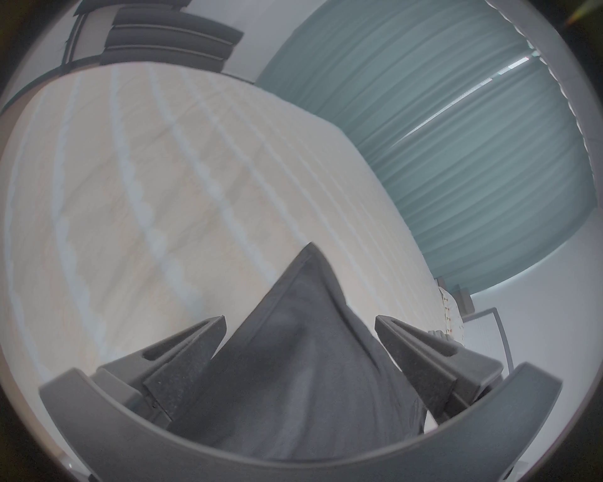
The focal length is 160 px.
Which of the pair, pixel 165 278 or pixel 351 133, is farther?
pixel 351 133

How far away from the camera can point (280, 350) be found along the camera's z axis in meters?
0.135

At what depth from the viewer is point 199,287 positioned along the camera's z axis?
4.74 inches

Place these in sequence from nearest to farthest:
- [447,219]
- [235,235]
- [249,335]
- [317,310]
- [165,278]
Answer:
[165,278] < [249,335] < [235,235] < [317,310] < [447,219]

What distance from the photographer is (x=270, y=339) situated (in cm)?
13.5

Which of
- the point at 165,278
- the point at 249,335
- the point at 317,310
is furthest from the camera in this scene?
the point at 317,310

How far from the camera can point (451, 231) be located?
43.95 inches

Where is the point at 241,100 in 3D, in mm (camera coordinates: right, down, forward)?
(-141, -338, 302)

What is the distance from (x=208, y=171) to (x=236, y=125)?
5.69 inches

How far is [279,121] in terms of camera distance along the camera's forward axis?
1.230ft

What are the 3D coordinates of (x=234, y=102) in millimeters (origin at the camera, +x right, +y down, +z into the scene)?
(-146, -310, 279)

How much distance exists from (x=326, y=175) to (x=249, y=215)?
28.1 cm

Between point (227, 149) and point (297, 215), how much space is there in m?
0.144

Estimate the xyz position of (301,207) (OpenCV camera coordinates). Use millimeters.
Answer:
(2, -55, 260)

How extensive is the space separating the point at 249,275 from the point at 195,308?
59mm

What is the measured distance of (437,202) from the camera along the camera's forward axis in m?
1.096

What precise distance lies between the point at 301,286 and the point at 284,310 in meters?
0.039

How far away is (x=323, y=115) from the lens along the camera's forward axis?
1.267m

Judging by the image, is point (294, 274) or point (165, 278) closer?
point (165, 278)

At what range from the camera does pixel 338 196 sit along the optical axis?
380mm

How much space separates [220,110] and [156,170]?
0.657 feet

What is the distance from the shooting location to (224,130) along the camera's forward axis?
0.218 metres
